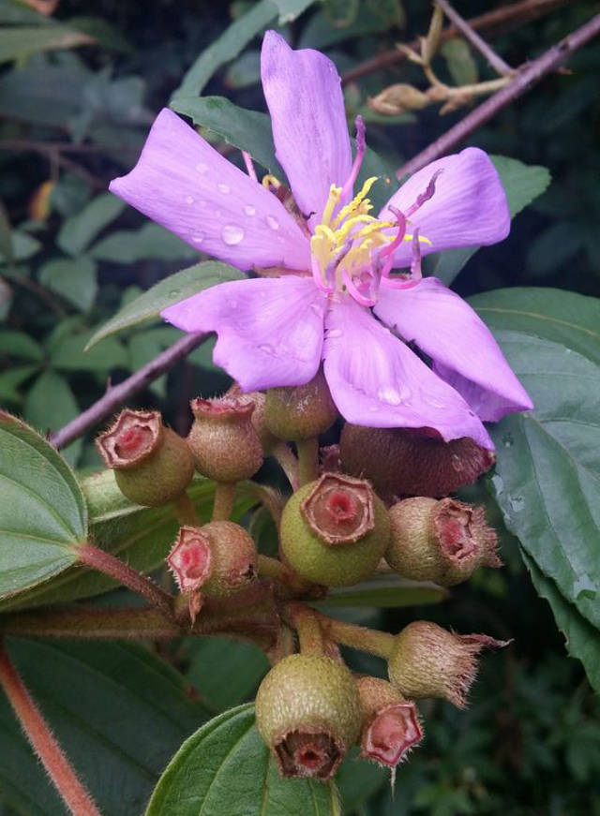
[request] Find the true width of the hairy fruit capsule located at (x=308, y=715). Measure in mm.
[reply] 12 millimetres
[request] Which is further off, the twig located at (x=125, y=391) or the flower petal located at (x=210, y=200)?
A. the twig B. the flower petal
[reply] A. the twig
[request] How much length does the purple flower located at (x=332, y=259) have?
A. 109 millimetres B. 27 millimetres C. 54 millimetres
[reply] C. 54 millimetres
